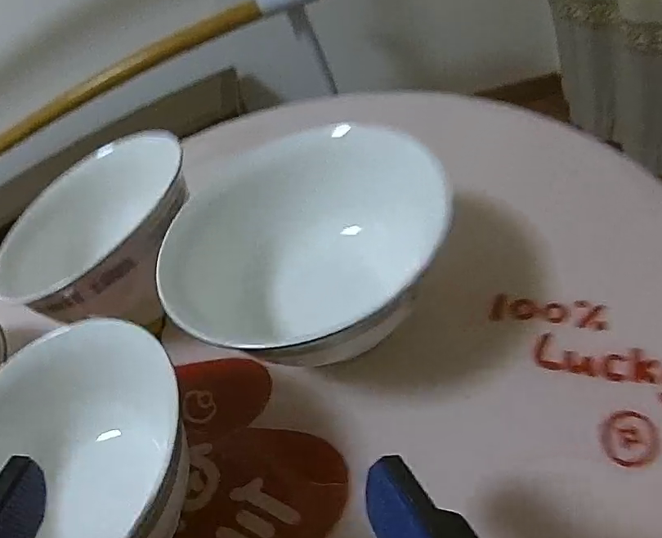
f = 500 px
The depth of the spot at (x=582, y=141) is 9.9 in.
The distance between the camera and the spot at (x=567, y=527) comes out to 5.2 in.
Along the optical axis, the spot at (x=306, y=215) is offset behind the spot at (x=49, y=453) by 2.1 in.
